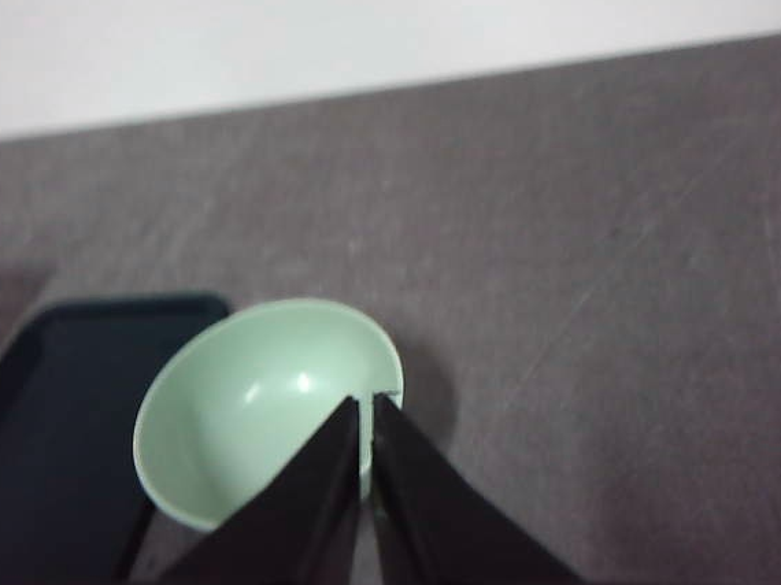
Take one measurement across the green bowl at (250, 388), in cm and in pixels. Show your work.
Actual size ≈ 13.5 cm
Edges: (133, 442), (402, 375)
Apparent size = √((402 − 133)² + (442 − 375)²) = 277 px
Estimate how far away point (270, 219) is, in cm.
53.0
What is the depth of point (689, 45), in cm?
62.4
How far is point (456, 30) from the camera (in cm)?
64.4
